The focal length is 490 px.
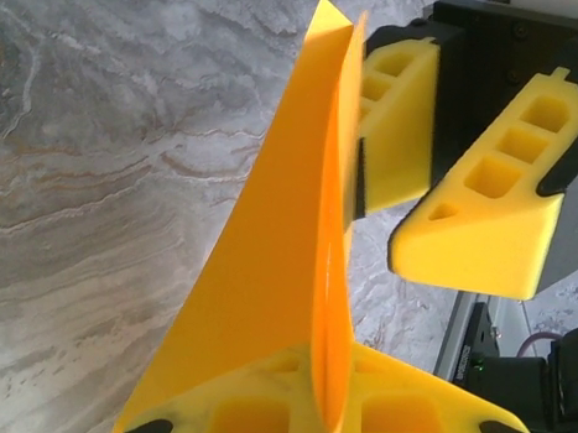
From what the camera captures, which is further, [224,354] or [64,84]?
[64,84]

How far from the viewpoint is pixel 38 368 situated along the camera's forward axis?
0.449ft

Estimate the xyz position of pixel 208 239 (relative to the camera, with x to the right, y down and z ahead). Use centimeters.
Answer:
(-3.2, 0.9, 19.6)

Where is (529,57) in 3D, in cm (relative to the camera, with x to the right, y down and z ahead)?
(7.5, -5.0, 14.4)

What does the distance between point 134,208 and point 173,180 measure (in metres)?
0.022

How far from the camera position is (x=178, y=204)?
0.611ft

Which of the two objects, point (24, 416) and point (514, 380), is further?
point (514, 380)

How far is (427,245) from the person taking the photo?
114 mm

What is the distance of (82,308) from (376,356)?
0.102 m

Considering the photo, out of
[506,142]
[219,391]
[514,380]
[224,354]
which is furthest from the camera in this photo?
[514,380]

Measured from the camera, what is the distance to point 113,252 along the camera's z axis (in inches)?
6.31

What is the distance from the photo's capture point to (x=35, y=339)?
0.450 feet

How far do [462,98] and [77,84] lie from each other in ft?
0.422

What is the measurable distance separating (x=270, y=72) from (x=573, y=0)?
0.476 feet

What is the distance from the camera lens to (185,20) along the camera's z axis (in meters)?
0.202

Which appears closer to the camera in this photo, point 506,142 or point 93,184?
point 506,142

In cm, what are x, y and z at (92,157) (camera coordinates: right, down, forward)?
(-6.3, -1.9, 15.8)

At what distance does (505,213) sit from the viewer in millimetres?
106

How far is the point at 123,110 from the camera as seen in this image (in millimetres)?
170

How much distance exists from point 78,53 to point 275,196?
9.8cm

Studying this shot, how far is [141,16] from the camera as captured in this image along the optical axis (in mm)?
182

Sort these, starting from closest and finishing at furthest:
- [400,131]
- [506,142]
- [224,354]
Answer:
1. [224,354]
2. [506,142]
3. [400,131]

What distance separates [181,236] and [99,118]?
51 mm
